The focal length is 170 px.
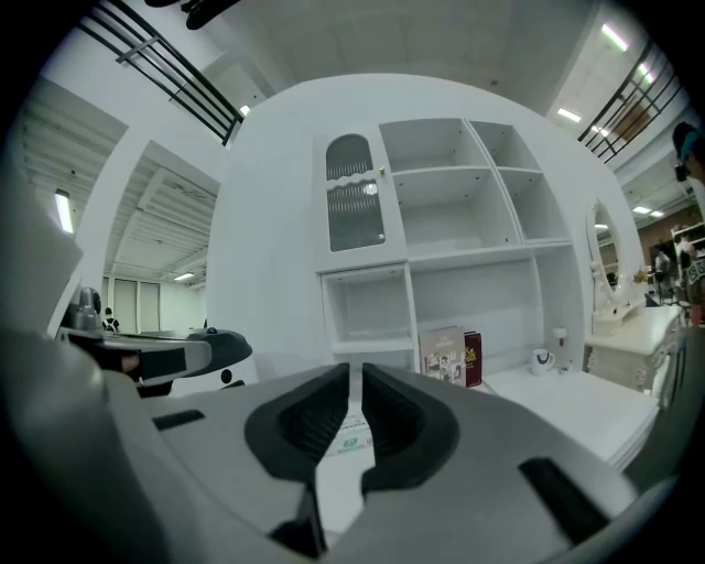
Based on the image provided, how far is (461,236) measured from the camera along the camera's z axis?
0.70m

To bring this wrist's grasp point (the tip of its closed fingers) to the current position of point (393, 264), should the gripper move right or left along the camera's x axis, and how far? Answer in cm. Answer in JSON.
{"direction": "right", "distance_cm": 12.5}

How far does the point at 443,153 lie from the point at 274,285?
1.24 m

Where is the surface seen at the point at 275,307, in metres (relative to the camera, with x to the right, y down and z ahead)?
(-0.464, 0.155, 0.905)

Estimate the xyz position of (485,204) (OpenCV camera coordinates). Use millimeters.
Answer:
(556, -331, 573)

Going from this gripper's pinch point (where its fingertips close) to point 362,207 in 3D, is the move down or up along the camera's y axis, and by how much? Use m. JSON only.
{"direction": "up", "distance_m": 0.305}

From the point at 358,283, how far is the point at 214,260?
122.7cm

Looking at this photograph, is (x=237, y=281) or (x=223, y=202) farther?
(x=223, y=202)

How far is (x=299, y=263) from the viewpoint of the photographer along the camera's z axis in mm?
898

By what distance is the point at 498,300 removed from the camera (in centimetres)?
63.6

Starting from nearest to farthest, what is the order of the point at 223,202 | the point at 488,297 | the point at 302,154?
the point at 488,297 < the point at 302,154 < the point at 223,202

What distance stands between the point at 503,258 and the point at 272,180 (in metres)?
1.48

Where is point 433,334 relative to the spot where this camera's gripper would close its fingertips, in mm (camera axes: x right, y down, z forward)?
(270, 128, 416)

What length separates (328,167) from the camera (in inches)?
23.57

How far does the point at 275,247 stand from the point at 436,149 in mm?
1087

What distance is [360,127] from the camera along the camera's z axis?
1.949 feet

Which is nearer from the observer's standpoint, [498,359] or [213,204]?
[498,359]

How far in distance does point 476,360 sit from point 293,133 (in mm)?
1923

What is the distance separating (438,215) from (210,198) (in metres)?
2.60

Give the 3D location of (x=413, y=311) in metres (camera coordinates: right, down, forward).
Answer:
(0.173, 0.090, 0.482)

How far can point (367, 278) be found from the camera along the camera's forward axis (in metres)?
0.64

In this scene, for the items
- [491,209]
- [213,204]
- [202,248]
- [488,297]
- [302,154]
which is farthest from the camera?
[202,248]

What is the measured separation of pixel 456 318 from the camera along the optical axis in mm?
673

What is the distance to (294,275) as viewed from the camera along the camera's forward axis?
35.29 inches

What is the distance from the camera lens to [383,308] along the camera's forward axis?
29.11 inches

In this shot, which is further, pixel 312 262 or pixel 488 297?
pixel 312 262

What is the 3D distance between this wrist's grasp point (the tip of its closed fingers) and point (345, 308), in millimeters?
634
